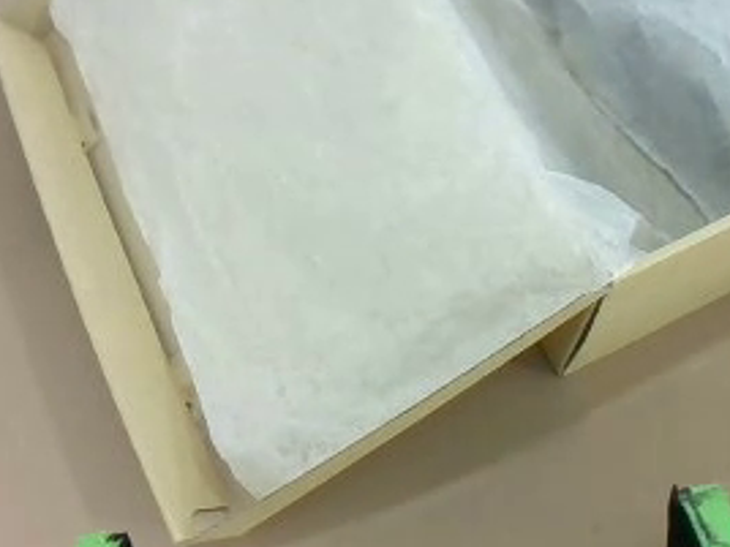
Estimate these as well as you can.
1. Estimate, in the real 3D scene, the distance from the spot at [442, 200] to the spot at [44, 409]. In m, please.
0.23 m
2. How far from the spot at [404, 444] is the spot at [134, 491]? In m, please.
0.14 m
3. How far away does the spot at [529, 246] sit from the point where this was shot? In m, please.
0.40 m
